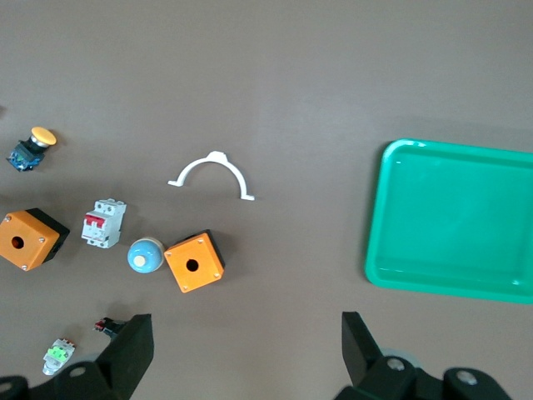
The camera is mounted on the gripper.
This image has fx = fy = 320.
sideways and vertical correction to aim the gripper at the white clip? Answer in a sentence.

In the wrist camera view, aligning the jaws with the white clip takes a move of 7.3 cm left and 8.8 cm up.

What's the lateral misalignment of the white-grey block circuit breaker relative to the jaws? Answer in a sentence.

To line the gripper up with the white-grey block circuit breaker, it needs to move 25.7 cm left.

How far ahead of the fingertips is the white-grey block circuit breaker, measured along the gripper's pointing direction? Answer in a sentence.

The white-grey block circuit breaker lies ahead of the gripper tips, along the gripper axis, by 36.3 cm.

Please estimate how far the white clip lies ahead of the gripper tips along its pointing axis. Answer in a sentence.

To be level with the white clip, the gripper must still advance 41.0 cm.

